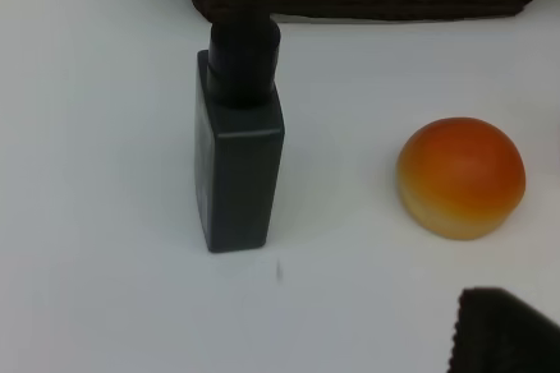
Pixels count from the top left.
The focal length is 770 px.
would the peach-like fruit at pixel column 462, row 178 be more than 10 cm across No.
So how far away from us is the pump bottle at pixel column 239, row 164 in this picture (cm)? 35.9
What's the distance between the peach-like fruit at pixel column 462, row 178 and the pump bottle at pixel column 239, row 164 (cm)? 13.2
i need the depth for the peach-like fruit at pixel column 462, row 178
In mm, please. 412
